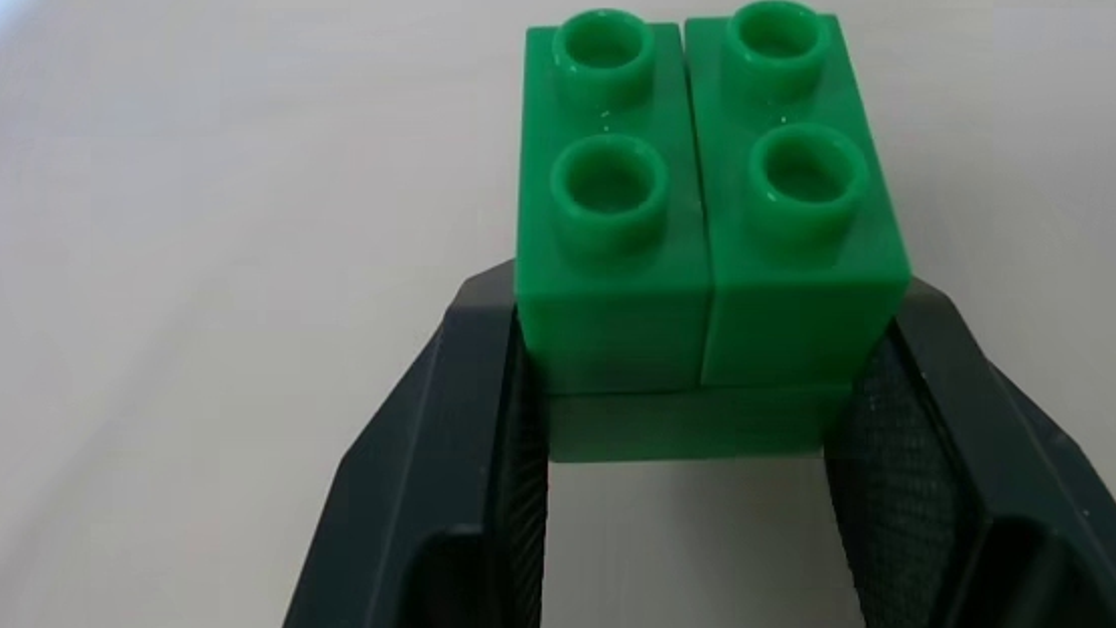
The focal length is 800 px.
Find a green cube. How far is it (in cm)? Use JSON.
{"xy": [810, 262], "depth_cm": 6.6}
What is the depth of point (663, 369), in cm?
7.5
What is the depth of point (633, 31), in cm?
7.8
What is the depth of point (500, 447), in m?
0.061
